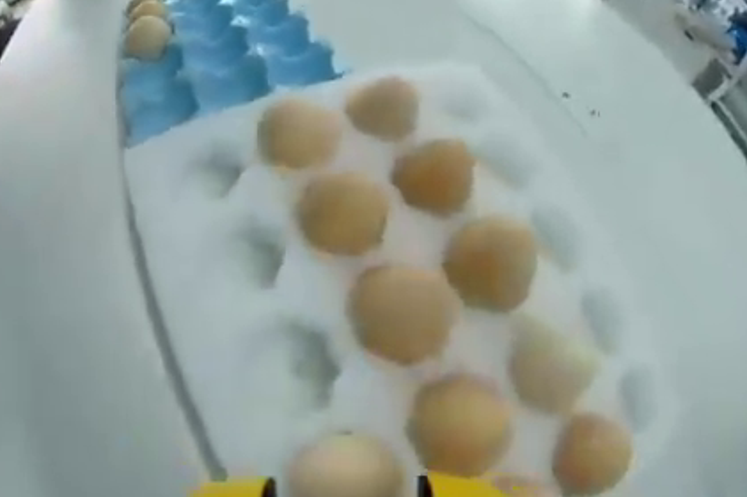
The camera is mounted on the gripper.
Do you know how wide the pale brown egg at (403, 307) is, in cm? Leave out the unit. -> 4.3
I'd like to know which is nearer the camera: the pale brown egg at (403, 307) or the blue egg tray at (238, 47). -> pale brown egg
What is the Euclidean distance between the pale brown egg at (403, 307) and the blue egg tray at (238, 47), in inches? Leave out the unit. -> 8.8
